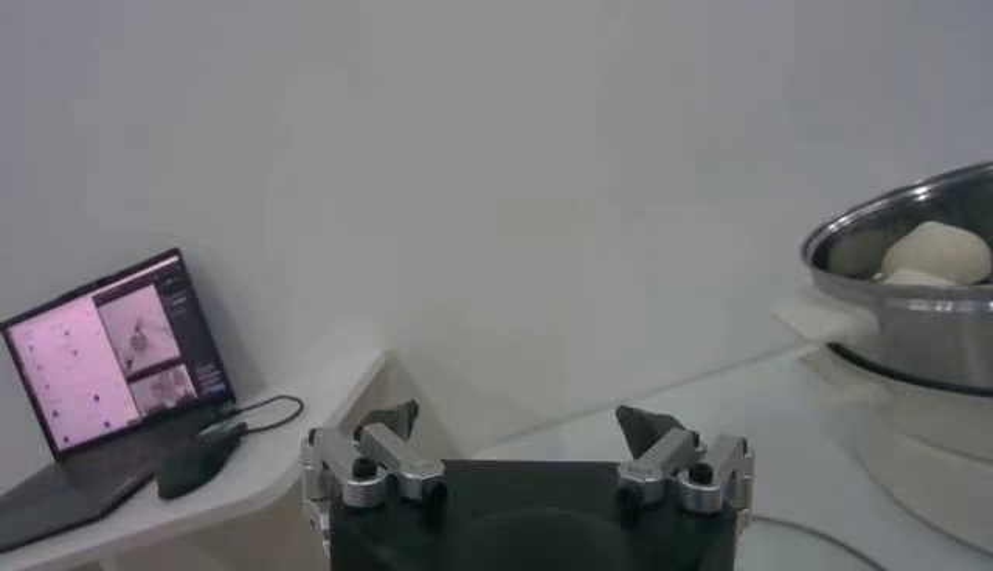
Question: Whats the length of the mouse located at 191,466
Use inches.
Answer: Probably 4.3 inches.

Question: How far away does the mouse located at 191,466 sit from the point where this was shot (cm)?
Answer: Somewhere near 52.1 centimeters.

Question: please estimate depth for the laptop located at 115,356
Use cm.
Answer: I'd say 77.9 centimeters.

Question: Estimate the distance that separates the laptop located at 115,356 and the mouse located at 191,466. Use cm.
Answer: ~38.4 centimeters

